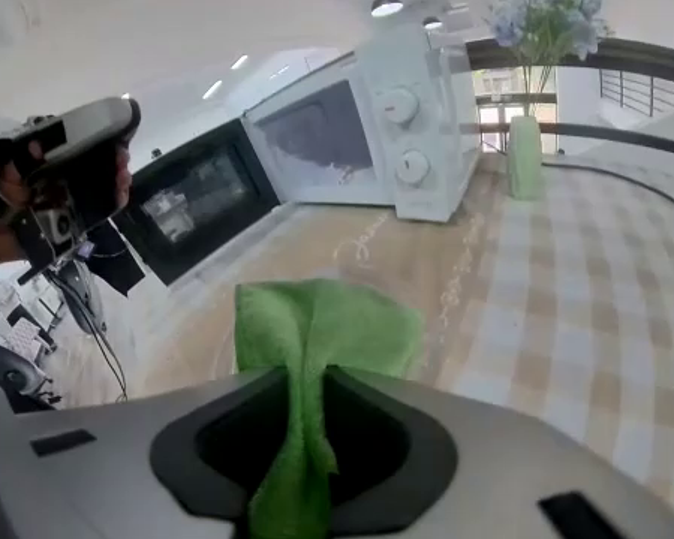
Which is closest to the camera between the surface at <190, 99> and the microwave located at <399, 119>? Answer: the microwave located at <399, 119>
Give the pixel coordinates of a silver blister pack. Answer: no silver blister pack in view
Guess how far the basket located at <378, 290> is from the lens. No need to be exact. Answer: not found
